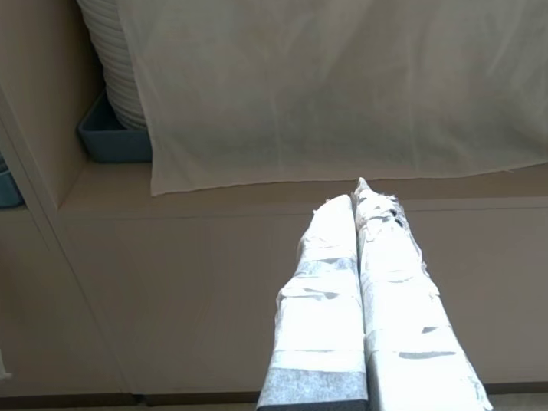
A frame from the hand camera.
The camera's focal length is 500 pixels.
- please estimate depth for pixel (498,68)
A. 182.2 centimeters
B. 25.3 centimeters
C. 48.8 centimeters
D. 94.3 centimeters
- C
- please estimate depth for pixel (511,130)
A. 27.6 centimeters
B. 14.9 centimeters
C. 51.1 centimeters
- C
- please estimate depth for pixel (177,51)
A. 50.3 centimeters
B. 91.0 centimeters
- A
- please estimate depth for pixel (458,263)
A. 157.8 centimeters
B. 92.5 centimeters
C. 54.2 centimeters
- C
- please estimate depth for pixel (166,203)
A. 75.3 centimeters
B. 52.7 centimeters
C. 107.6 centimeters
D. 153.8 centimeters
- B
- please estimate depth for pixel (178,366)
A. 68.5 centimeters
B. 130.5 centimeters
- A
